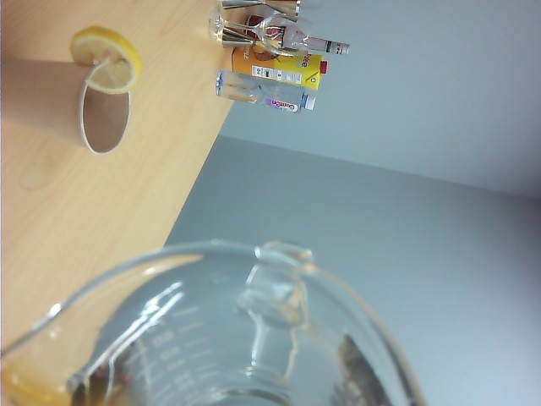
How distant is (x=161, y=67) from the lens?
2.001 ft

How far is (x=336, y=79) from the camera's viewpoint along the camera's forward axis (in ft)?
7.13

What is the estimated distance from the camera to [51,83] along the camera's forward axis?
0.960ft

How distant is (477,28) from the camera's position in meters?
1.85

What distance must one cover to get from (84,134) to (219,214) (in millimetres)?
1856

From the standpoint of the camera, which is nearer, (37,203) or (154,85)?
(37,203)

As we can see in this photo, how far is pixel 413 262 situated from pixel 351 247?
0.33 meters

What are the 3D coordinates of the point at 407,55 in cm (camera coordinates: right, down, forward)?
(68.2, -75.9, 200.3)

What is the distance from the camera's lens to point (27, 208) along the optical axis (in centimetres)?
38.6

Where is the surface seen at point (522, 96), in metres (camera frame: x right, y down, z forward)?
(1.292, -0.548, 2.014)

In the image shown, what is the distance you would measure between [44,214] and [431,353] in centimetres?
171.3

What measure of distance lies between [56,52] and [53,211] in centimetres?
16.7

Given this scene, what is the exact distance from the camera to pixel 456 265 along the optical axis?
2.03 meters

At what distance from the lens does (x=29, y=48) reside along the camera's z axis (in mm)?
343

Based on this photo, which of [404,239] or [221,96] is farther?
[404,239]

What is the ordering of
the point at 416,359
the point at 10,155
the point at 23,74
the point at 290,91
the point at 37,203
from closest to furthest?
the point at 23,74, the point at 10,155, the point at 37,203, the point at 290,91, the point at 416,359

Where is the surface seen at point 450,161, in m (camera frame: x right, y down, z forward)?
(1.071, -0.244, 2.366)

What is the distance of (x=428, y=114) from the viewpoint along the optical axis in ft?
7.19

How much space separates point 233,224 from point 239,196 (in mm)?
218

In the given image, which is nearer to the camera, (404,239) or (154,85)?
(154,85)

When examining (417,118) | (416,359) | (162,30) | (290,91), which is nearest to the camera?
(162,30)

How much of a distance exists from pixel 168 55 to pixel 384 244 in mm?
1734

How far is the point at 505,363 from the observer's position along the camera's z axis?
5.500 ft
